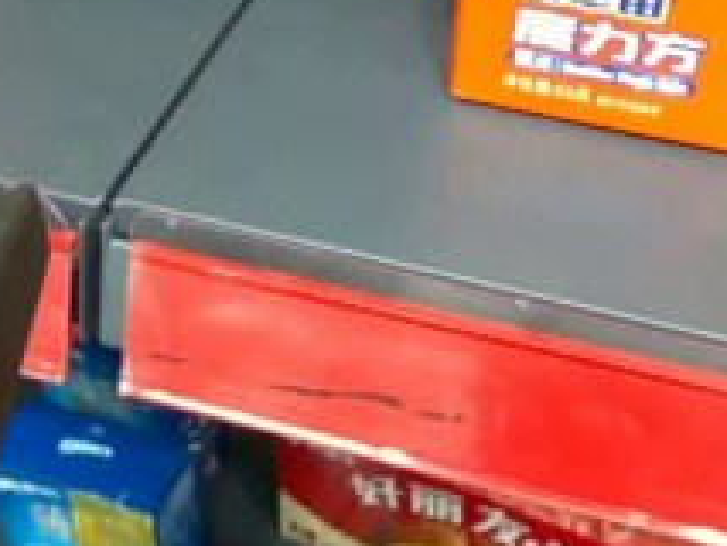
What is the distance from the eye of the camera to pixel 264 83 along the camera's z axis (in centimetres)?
32.7

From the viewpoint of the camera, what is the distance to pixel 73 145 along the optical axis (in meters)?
0.305

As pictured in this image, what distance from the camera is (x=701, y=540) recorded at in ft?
0.920

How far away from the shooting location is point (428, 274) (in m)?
0.276

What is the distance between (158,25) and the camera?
34.7 cm

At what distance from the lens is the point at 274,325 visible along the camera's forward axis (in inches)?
11.30

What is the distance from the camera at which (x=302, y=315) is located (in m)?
0.284

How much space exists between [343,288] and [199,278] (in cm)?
3.6

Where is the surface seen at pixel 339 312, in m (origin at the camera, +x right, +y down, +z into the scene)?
(-0.006, 0.010, 0.280)

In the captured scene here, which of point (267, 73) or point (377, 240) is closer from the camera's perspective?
point (377, 240)

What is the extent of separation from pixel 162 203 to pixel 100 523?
1.211 ft

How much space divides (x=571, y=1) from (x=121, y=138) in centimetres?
12.6

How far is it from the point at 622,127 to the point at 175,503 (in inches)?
15.39

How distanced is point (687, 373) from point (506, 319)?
4.5 centimetres

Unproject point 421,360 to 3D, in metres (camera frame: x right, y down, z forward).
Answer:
(0.015, 0.022, 0.280)

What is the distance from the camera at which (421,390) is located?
0.284 m

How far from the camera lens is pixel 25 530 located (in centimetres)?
64.4

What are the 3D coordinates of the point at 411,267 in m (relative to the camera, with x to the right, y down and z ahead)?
(0.012, -0.001, 0.277)

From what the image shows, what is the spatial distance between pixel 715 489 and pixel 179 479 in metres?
0.397

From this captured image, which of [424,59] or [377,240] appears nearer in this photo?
[377,240]
